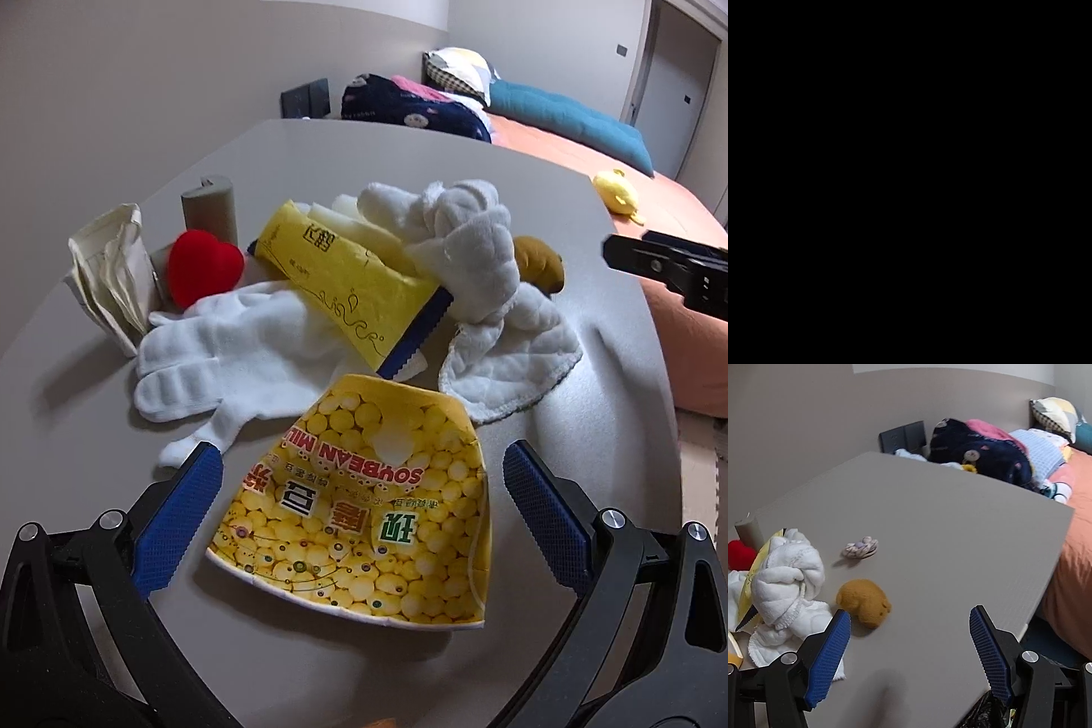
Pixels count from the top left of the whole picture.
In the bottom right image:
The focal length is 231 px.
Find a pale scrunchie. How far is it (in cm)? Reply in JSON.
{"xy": [860, 548], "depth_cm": 25.1}
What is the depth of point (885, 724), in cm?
13.0
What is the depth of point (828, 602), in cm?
21.8
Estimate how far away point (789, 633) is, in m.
0.168
